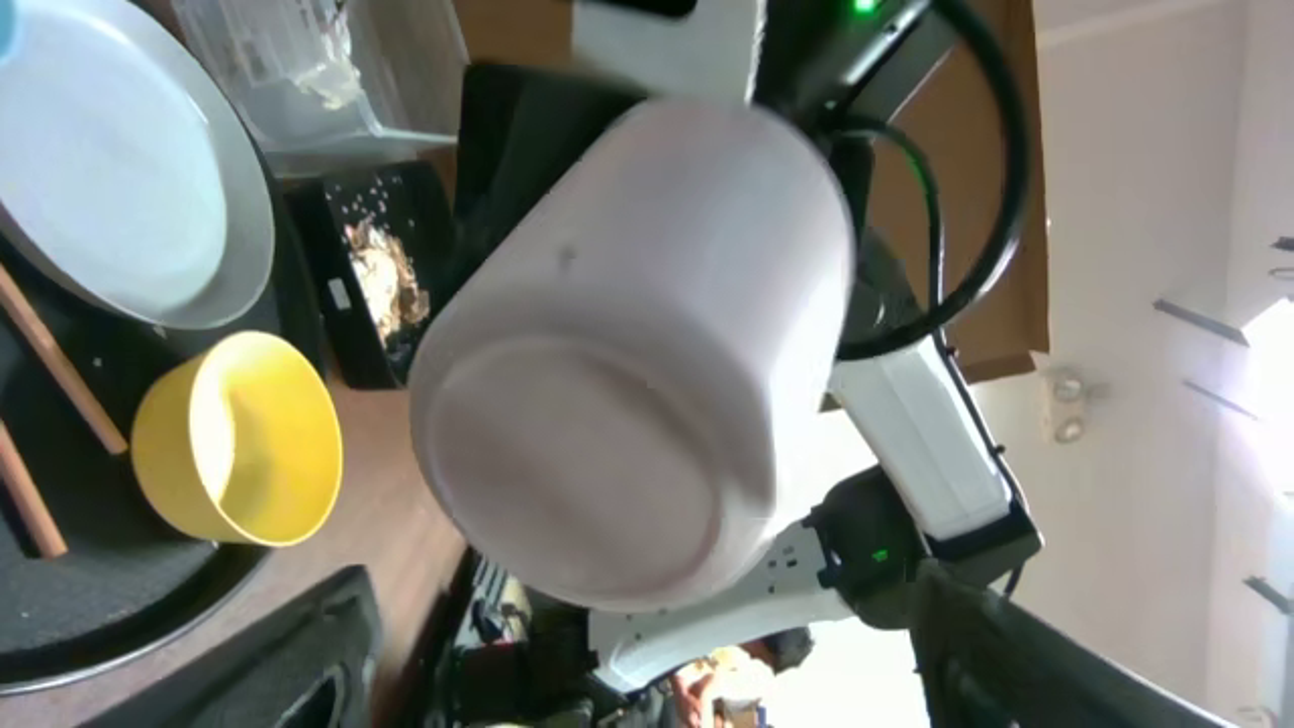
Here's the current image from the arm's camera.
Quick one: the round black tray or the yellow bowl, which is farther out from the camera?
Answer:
The yellow bowl
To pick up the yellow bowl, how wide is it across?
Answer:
About 0.114m
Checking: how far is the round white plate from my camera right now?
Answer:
About 0.359m
